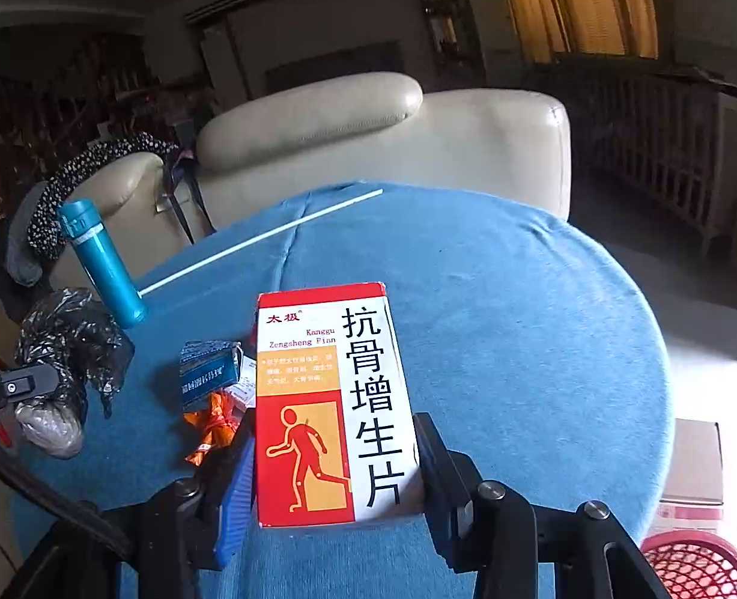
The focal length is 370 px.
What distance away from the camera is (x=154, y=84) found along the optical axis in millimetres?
3644

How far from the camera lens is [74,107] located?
2.306 m

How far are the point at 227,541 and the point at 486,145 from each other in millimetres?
831

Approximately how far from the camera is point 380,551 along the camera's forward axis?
19.7 cm

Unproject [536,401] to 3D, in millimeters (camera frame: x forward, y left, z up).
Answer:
(271, -138, -80)

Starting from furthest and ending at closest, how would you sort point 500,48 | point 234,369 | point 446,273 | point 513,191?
point 500,48
point 513,191
point 446,273
point 234,369

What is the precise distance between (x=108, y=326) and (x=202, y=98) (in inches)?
169.88

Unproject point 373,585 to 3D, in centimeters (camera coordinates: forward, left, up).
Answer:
(17.7, -0.8, -17.5)

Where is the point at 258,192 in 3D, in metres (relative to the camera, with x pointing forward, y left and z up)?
(0.808, 0.251, 0.252)

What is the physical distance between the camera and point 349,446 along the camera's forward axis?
96mm

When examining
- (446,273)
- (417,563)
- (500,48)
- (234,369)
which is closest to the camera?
(417,563)

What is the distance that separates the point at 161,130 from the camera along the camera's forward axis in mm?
2626

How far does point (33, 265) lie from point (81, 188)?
295mm

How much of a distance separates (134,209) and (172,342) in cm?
59.2

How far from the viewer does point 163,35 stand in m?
3.354

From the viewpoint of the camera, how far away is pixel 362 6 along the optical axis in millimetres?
3481

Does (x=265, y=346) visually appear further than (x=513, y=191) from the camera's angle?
No

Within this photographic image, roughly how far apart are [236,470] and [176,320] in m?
0.478

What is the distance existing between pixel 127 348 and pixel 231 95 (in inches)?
190.74

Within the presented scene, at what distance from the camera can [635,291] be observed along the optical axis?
1.151 ft

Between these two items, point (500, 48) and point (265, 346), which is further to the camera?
point (500, 48)

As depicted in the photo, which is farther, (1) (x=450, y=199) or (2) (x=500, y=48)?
(2) (x=500, y=48)

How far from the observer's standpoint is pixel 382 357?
11.4cm
